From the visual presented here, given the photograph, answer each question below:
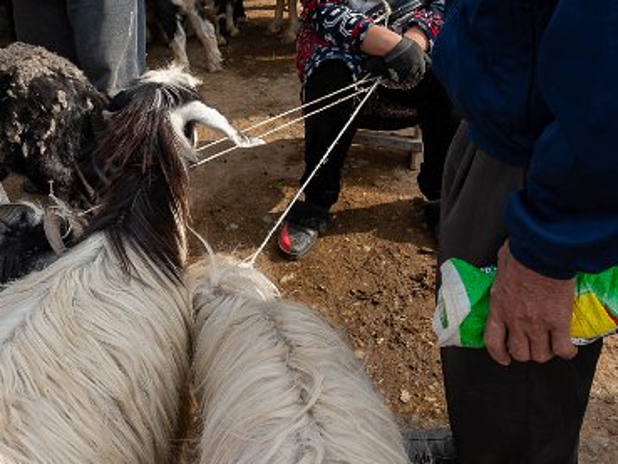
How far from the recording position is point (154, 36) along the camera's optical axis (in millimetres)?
5874

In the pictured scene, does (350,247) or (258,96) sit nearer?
(350,247)

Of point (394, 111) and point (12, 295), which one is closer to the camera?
point (12, 295)

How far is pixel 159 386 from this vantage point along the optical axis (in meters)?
2.12

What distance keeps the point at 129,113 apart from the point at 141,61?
1315mm

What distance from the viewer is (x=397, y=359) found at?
3.14 meters

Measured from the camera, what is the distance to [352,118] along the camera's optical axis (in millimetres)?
3393

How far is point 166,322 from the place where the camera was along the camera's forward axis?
7.27ft

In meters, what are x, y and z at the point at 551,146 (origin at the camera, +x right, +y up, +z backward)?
(0.36, 0.13, -1.28)

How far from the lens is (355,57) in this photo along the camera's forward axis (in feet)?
11.2

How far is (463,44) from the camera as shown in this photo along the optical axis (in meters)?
1.48

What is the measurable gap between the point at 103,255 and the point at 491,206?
109cm

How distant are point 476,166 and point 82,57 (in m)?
2.23

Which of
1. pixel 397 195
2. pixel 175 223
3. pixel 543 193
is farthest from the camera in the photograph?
pixel 397 195

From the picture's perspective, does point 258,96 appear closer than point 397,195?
No

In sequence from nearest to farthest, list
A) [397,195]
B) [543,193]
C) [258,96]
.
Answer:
[543,193], [397,195], [258,96]

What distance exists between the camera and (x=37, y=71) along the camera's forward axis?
3.25m

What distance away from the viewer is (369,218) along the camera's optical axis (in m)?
3.90

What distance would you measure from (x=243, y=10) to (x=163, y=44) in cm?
82

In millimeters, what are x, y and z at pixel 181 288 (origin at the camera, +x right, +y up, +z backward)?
(-372, -164, -2380)

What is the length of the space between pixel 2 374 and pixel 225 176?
8.32 ft

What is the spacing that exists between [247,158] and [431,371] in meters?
1.74

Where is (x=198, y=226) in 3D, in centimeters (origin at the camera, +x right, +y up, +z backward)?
(-53, 3, -391)
